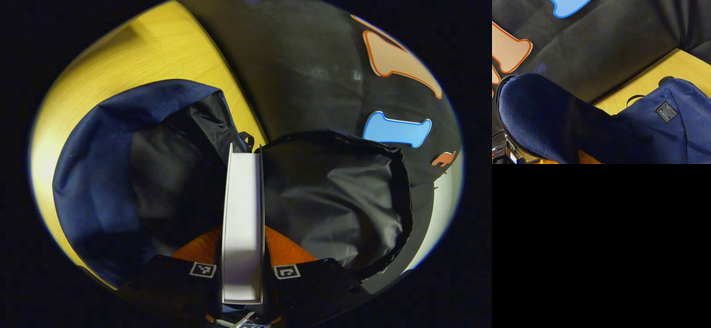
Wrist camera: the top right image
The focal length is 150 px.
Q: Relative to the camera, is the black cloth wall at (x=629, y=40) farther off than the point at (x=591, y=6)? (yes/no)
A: Yes
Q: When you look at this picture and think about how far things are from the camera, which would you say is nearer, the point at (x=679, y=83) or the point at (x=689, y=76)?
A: point at (x=679, y=83)
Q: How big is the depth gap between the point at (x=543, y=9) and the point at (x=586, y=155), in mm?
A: 245
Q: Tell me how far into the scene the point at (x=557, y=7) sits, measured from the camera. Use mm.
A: 368
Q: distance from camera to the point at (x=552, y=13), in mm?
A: 375
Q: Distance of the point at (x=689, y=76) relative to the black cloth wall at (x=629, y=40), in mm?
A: 225
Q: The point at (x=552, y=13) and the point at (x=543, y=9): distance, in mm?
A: 32
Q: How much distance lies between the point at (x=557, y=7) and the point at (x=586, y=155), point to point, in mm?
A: 419
